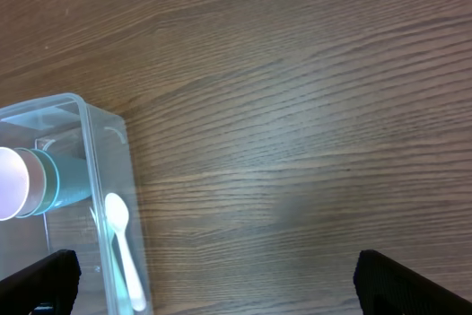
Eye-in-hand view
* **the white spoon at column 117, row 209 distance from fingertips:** 13.2 in
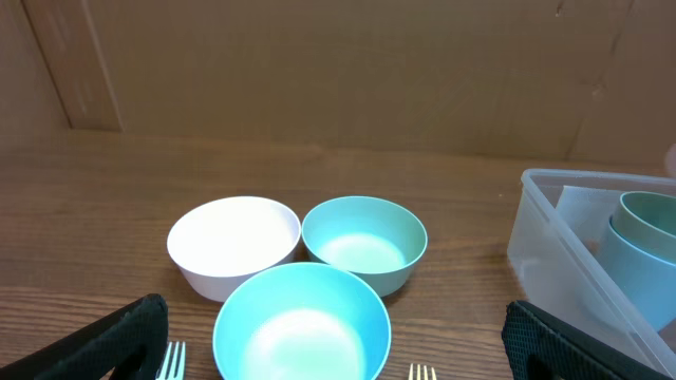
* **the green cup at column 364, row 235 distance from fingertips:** 11.5 in
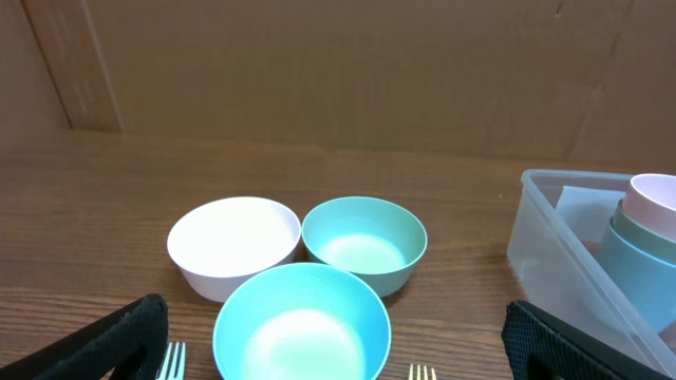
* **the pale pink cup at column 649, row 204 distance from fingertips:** 10.7 in
